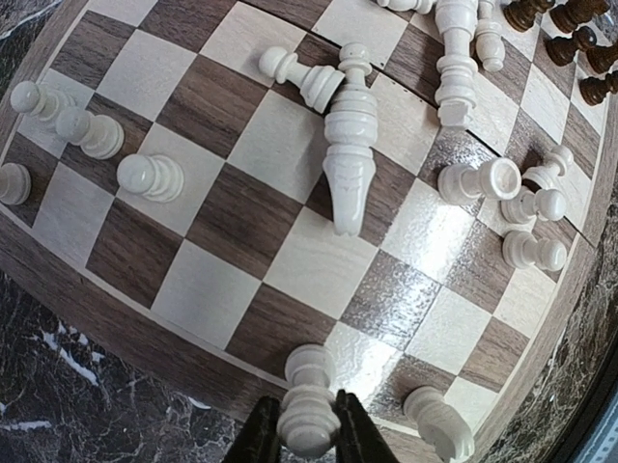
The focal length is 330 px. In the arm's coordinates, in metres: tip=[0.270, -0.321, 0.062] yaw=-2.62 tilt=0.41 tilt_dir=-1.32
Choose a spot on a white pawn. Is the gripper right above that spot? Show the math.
White pawn: at (319, 82)
Where the gripper would land: (308, 408)
Offset right in the image ≈ 0.006 m
Offset up in the image ≈ 0.100 m
Image right, in the arm's axes = (cos(yaw), sin(yaw)) = (cos(-2.62), sin(-2.62)) = (-0.867, -0.498)
Image up, in the arm's axes = (-sin(yaw), cos(yaw)) = (0.498, -0.867)
Move = offset right * image right + offset up * image up = 0.006 * (-0.867, -0.498) + 0.100 * (0.498, -0.867) = (0.045, -0.090) m
Goal = tip + move = (0.270, -0.321) + (0.045, -0.090) = (0.315, -0.411) m
Length of the move = sqrt(0.045^2 + (-0.090)^2) = 0.101 m
Lined up (within 0.02 m)? 0.101 >= 0.02, so no
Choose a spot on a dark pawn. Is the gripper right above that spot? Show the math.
Dark pawn: at (563, 48)
Where the gripper would land: (308, 408)
Offset right in the image ≈ 0.132 m
Offset up in the image ≈ 0.142 m
Image right, in the arm's axes = (cos(yaw), sin(yaw)) = (cos(-2.62), sin(-2.62)) = (-0.867, -0.498)
Image up, in the arm's axes = (-sin(yaw), cos(yaw)) = (0.498, -0.867)
Move = offset right * image right + offset up * image up = 0.132 * (-0.867, -0.498) + 0.142 * (0.498, -0.867) = (-0.044, -0.189) m
Goal = tip + move = (0.270, -0.321) + (-0.044, -0.189) = (0.226, -0.510) m
Length of the move = sqrt((-0.044)^2 + (-0.189)^2) = 0.194 m
Lined up (within 0.02 m)? 0.194 >= 0.02, so no
